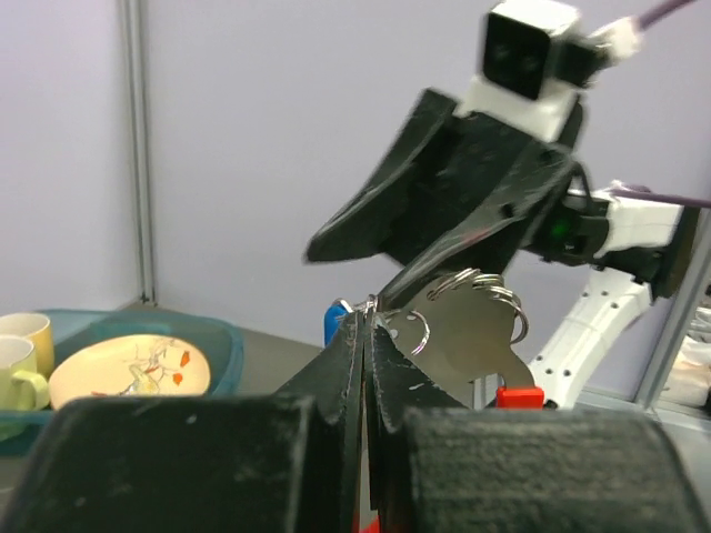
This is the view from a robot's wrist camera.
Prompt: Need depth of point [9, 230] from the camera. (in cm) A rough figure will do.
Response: 65 cm

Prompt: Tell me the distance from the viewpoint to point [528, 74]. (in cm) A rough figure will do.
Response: 23 cm

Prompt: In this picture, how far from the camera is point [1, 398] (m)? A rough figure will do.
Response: 0.50 m

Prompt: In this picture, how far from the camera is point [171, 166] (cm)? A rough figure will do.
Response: 87 cm

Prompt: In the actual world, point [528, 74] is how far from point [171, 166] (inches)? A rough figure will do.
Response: 32 in

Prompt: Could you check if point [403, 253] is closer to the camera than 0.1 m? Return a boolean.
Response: False

